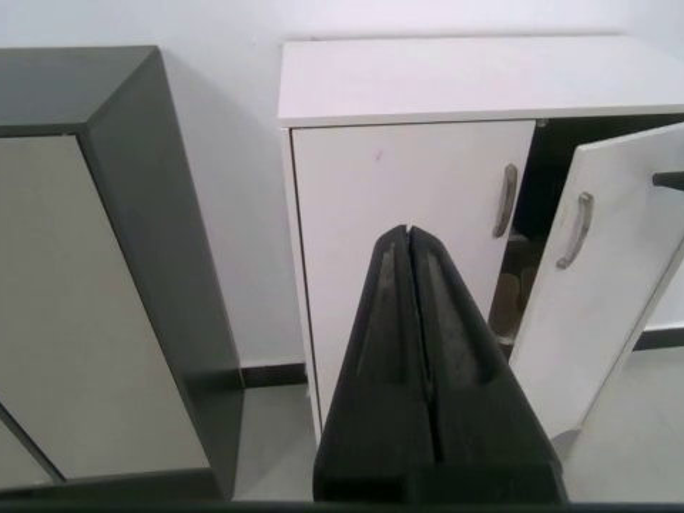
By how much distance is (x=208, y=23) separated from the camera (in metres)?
0.555

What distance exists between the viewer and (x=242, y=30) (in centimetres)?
56.2

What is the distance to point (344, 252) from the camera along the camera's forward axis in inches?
18.67

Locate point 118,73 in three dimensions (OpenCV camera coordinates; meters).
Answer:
(-0.223, -0.183, 0.480)

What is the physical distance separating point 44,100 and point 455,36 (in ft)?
1.481

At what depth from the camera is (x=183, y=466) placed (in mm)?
692

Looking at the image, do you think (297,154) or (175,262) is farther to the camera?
(175,262)

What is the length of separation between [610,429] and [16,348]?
949mm

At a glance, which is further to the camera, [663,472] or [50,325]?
[663,472]

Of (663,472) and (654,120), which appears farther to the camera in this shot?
(663,472)

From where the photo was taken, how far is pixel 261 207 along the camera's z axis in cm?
70.3

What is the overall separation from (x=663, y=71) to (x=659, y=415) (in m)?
0.694

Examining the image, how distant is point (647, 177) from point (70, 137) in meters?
0.522

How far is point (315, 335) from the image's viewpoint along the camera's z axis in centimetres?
54.5

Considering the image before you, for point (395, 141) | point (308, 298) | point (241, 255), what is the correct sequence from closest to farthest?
point (395, 141) → point (308, 298) → point (241, 255)

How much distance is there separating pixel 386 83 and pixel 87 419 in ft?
1.799

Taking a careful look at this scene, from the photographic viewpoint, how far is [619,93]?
0.425m

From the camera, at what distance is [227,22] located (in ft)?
1.820

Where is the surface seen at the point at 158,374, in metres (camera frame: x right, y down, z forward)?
(-0.217, 0.141, 0.564)

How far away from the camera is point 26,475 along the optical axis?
0.670 metres

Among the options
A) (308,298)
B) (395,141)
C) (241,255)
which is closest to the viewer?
(395,141)

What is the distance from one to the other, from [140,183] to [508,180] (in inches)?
14.46

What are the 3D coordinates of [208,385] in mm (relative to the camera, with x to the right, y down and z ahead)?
(-195, 191, 695)
